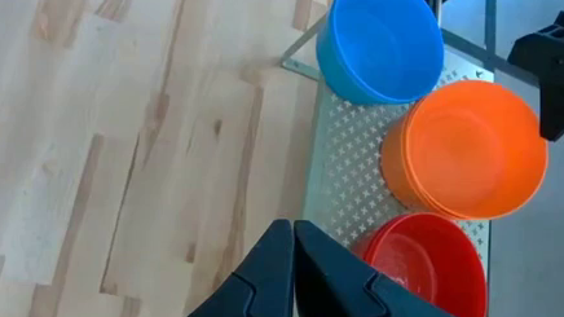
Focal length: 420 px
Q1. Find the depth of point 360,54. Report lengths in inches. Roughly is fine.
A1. 16

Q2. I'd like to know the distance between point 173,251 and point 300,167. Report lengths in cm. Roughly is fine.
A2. 19

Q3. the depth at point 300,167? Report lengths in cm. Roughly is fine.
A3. 53

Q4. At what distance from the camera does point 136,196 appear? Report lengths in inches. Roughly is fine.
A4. 17

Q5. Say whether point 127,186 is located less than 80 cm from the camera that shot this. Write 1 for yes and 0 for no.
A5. 1

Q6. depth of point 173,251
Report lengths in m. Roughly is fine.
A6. 0.44

